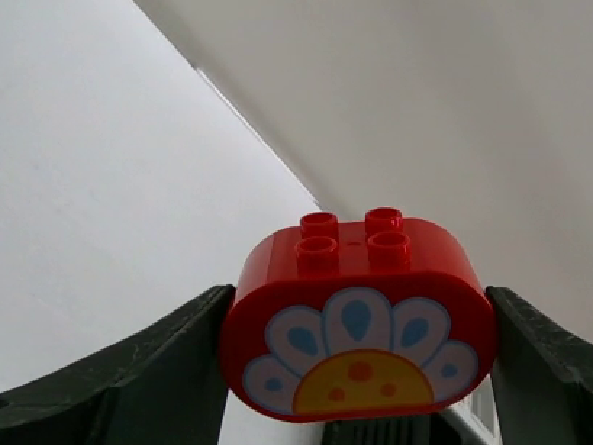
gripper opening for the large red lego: 57 millimeters
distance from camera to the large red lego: 122 millimeters
